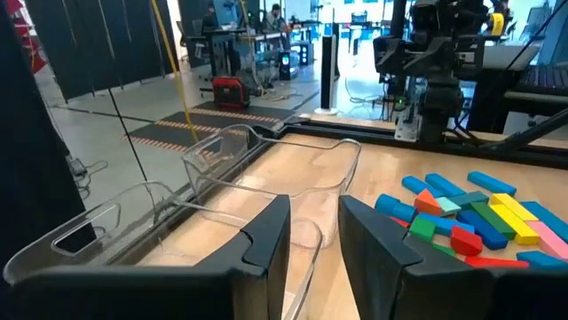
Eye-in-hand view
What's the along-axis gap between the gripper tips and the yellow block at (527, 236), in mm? 231 mm
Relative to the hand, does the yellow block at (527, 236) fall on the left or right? right
